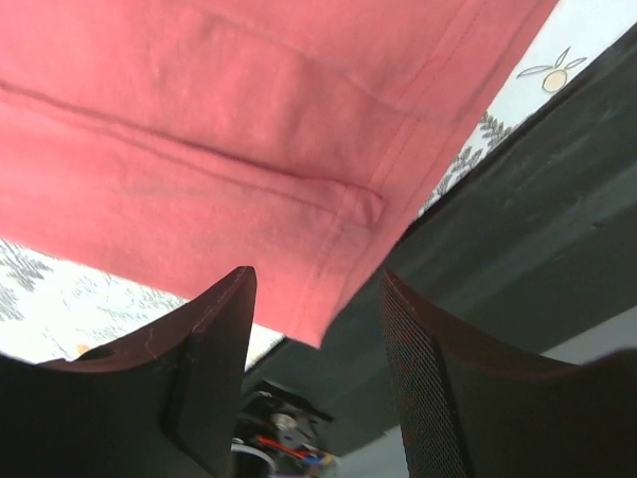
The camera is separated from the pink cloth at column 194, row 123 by 182 mm.
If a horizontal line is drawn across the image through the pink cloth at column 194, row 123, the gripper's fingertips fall below it.
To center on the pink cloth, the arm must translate left.
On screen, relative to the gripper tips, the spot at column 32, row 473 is lower.
